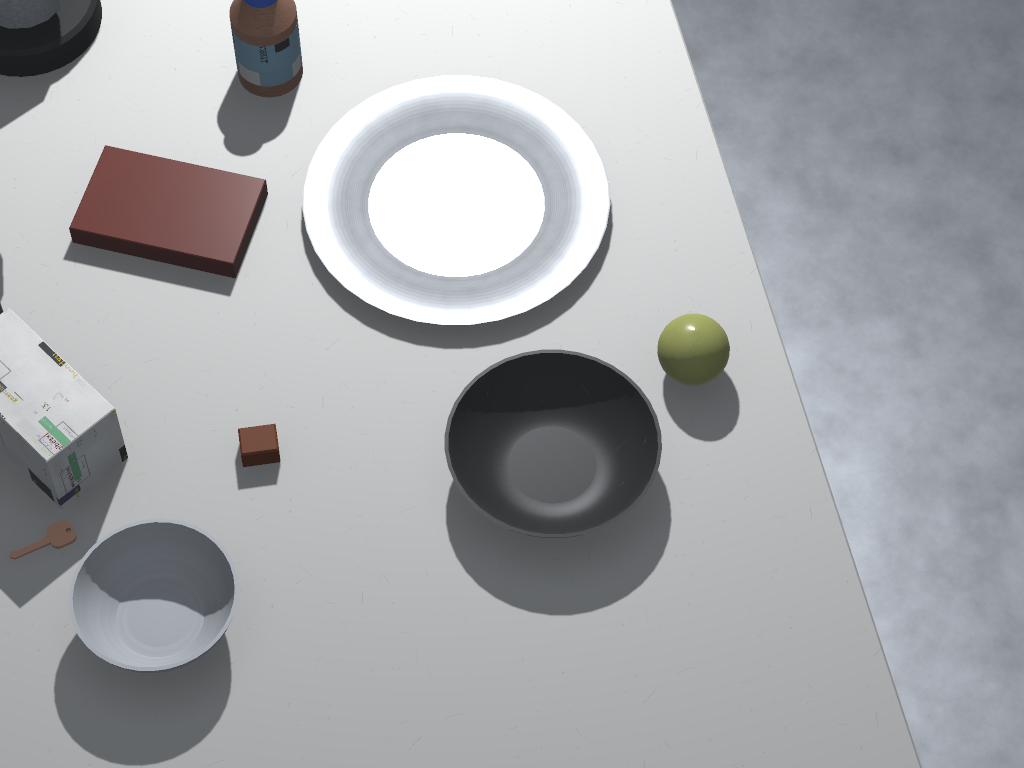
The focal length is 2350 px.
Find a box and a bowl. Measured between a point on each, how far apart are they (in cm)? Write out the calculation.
Box: at (169, 211), depth: about 191.7 cm
Bowl: at (553, 443), depth: about 182.6 cm
Gap across the image: about 36.3 cm
Depth gap = 191.7 - 182.6 = 9.1 cm
Total distance = sqrt(gap across the image^2 + depth gap^2) = sqrt(36.3^2 + 9.1^2) = 37.4 cm
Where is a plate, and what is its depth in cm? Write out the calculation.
Pixel: (456, 200)
Edge pixels: (303, 200), (609, 200)
Size in the image = 609 - 303 = 306 px
Physical size: about 25.2 cm
Distance from the camera = focal length * physical size / size in the image = 2350 * 25.2 / 306 = 193.5 cm
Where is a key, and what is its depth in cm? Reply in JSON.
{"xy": [52, 538], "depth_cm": 178.1}
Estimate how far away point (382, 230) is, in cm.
193.1
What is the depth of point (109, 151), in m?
1.948
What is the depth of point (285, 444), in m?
1.829
